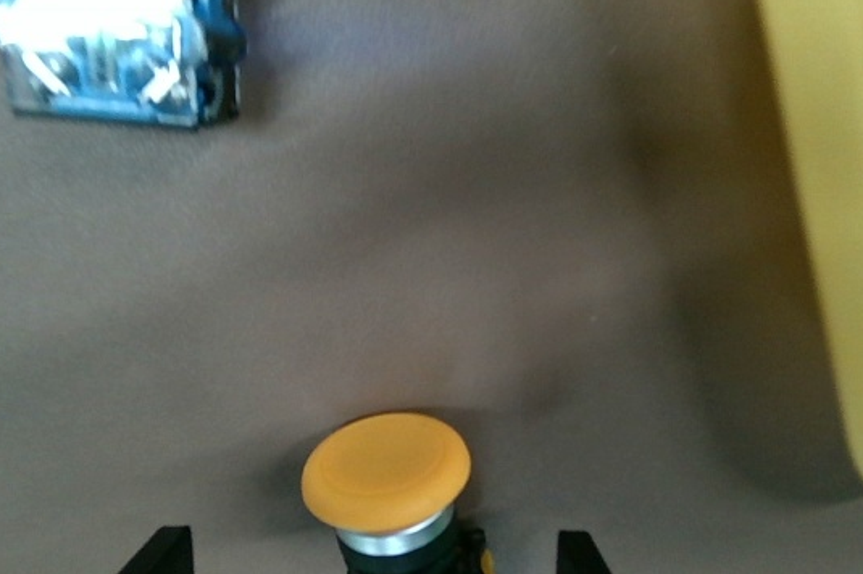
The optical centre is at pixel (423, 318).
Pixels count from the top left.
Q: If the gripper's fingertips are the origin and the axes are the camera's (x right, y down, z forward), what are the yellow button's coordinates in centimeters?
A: 0.3, -2.7, -2.7
